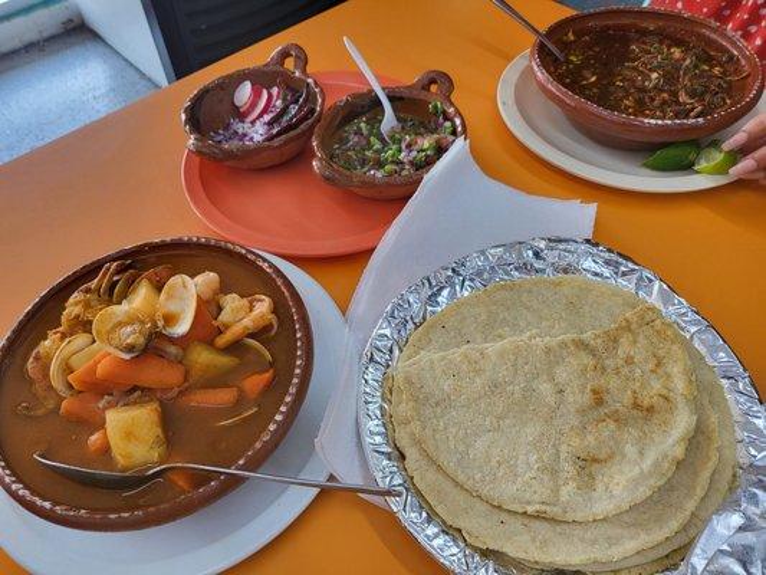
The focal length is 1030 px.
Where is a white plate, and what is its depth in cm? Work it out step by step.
Location: (581, 148)
Edges: (497, 102), (725, 183)
Apparent size = √((725 − 497)² + (183 − 102)²) = 242 px
Physical size ≈ 17.6 cm
Depth = focal length × physical size / apparent size = 1030 × 17.6 / 242 = 74.9 cm
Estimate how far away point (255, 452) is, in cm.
55.9
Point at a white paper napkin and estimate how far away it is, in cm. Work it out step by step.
Location: (423, 250)
Edges: (316, 449), (497, 181)
Apparent size = √((497 − 316)² + (449 − 181)²) = 323 px
Physical size ≈ 21.0 cm
Depth = focal length × physical size / apparent size = 1030 × 21.0 / 323 = 67.0 cm
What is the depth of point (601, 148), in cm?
75.1
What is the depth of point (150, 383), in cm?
58.6
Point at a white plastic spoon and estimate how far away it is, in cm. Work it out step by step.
Location: (375, 86)
Edges: (347, 36), (394, 128)
Apparent size = √((394 − 347)² + (128 − 36)²) = 103 px
Physical size ≈ 7.4 cm
Depth = focal length × physical size / apparent size = 1030 × 7.4 / 103 = 74.0 cm
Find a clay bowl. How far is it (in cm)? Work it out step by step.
Location: (631, 125)
Edges: (536, 76), (760, 82)
Apparent size = √((760 − 536)² + (82 − 76)²) = 224 px
Physical size ≈ 15.8 cm
Depth = focal length × physical size / apparent size = 1030 × 15.8 / 224 = 72.7 cm
